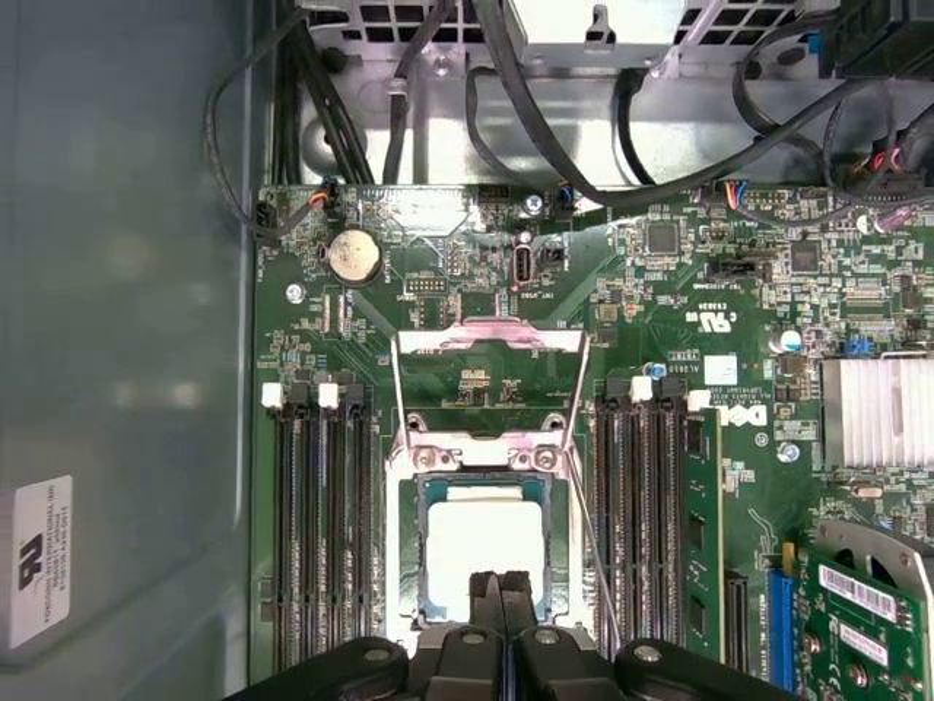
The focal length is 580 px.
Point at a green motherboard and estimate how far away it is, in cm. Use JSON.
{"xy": [585, 310], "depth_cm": 23.2}
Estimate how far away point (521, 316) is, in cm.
22.8
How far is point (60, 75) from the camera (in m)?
0.121
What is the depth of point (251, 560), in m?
0.224
